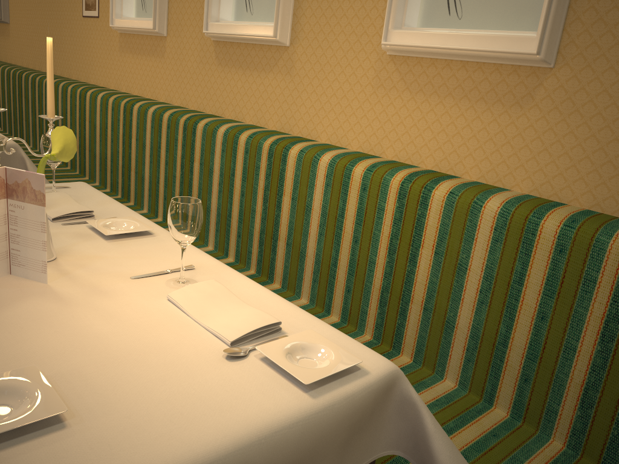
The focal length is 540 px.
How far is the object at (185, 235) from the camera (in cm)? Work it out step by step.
Edge pixels: (185, 196), (185, 283)
Real span ≈ 22.5 cm
Span in pixels = 283 − 196 = 87 px
Depth = focal length × real span ÷ span in pixels = 540 × 22.5 ÷ 87 = 139.7 cm
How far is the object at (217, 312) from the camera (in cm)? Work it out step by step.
Edge pixels: (167, 295), (281, 323)
Real span ≈ 27.5 cm
Span in pixels = √((281 − 167)² + (323 − 295)²) = 117 px
Depth = focal length × real span ÷ span in pixels = 540 × 27.5 ÷ 117 = 126.9 cm
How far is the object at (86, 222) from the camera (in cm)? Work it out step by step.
Edge pixels: (62, 225), (115, 216)
Real span ≈ 18.2 cm
Span in pixels = √((115 − 62)² + (225 − 216)²) = 54 px
Depth = focal length × real span ÷ span in pixels = 540 × 18.2 ÷ 54 = 182.0 cm
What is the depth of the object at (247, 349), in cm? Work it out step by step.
Edge pixels: (223, 350), (287, 336)
Real span ≈ 14.0 cm
Span in pixels = √((287 − 223)² + (350 − 336)²) = 66 px
Depth = focal length × real span ÷ span in pixels = 540 × 14.0 ÷ 66 = 114.5 cm
